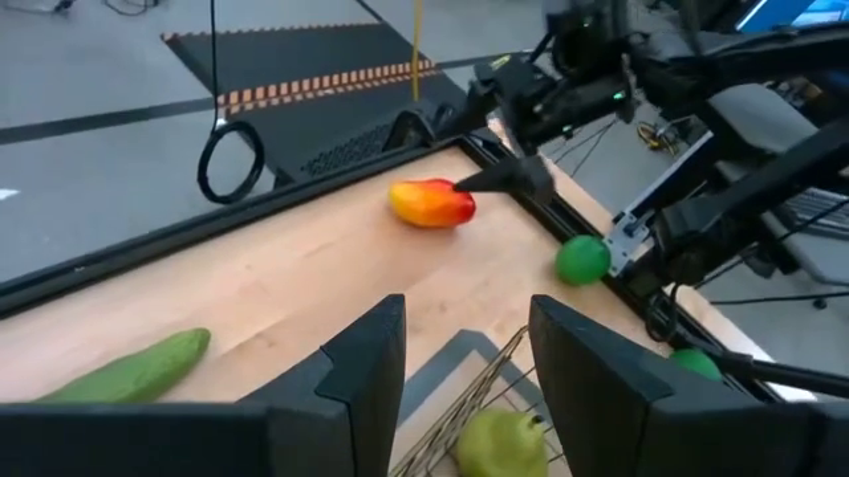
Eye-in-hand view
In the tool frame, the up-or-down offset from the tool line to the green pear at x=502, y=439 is 21.8 centimetres down.
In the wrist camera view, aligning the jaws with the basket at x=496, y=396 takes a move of 6.1 centimetres to the right and 25.1 centimetres down.
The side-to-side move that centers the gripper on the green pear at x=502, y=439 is 5.0 centimetres to the right.
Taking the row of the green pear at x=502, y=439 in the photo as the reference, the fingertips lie above it.
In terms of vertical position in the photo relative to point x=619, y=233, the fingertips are further down.
